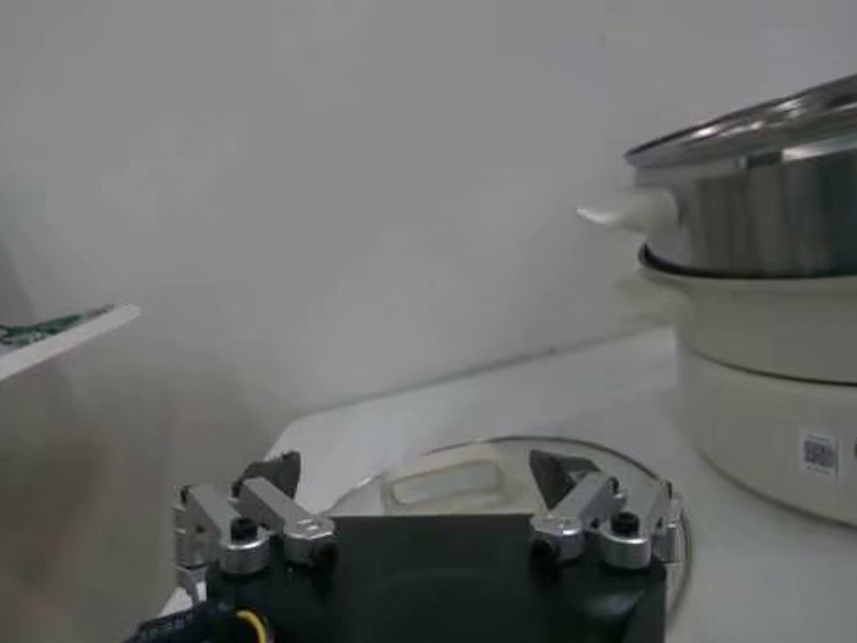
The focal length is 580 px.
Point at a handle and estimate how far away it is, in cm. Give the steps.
Position in the image: (639, 210)
Opposite edges: (578, 211), (677, 211)
Size in pixels = 677 − 578 = 99 px
Physical size ≈ 6.2 cm
Depth = focal length × physical size ÷ size in pixels = 580 × 6.2 ÷ 99 = 36.3 cm
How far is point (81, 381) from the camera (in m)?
0.809
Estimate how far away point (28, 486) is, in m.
0.866
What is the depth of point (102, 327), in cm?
57.8
